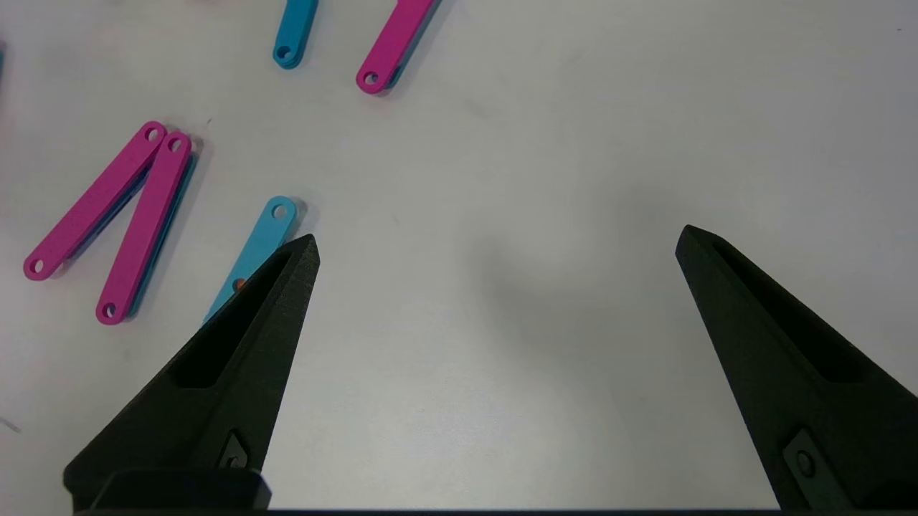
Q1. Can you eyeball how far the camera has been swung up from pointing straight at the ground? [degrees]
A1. 14

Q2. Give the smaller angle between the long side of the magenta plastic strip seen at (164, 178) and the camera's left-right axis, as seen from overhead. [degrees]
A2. 72

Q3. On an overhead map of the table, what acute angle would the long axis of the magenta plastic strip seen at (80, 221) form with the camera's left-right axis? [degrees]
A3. 50

